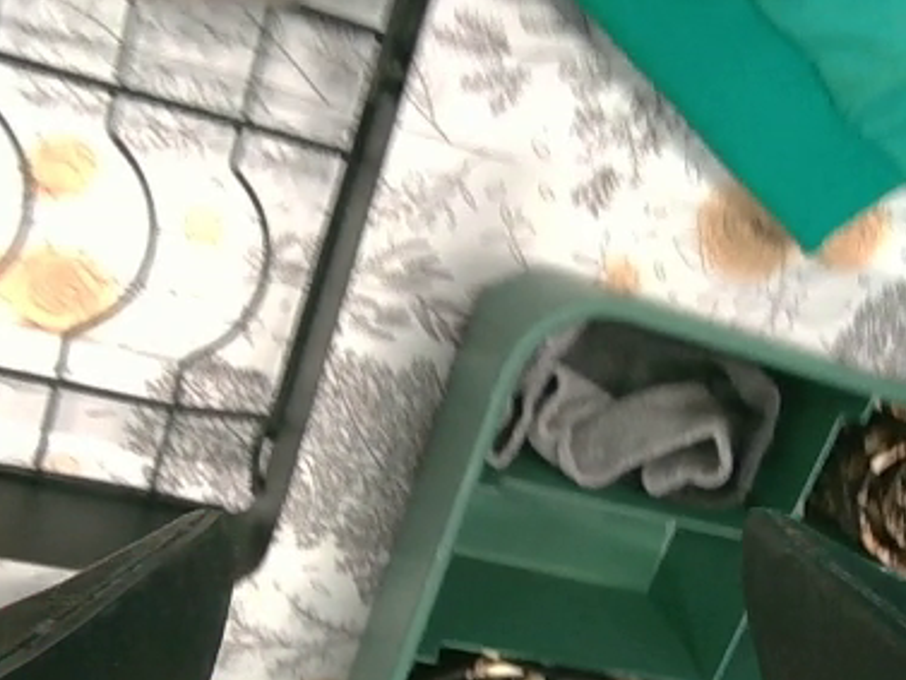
Along the line the hand is pointing, how far ahead of the fingertips does the green tray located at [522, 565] lie in cm? Answer in a sentence. -> The gripper's remaining advance to be level with the green tray is 11.2 cm.
